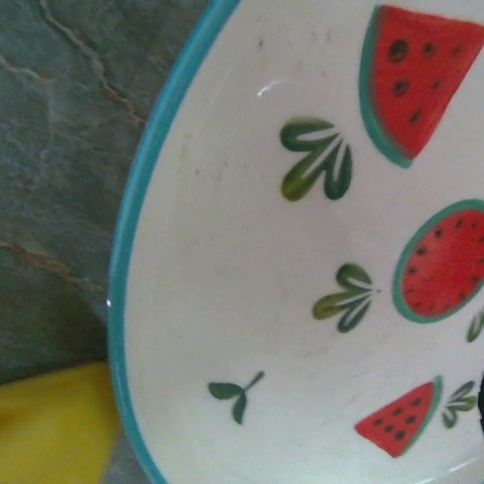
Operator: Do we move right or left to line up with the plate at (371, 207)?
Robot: Should be right.
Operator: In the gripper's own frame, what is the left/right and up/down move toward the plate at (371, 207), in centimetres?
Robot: It's 1.8 centimetres right and 3.7 centimetres up in the gripper's frame.
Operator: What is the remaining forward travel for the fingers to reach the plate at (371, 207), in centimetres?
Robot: Still 2.4 centimetres.
